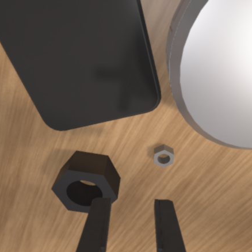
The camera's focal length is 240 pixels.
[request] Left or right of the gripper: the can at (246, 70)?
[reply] right
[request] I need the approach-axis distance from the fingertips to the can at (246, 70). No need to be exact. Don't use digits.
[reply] twenty millimetres
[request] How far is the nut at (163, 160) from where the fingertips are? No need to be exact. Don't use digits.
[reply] fifty-seven millimetres
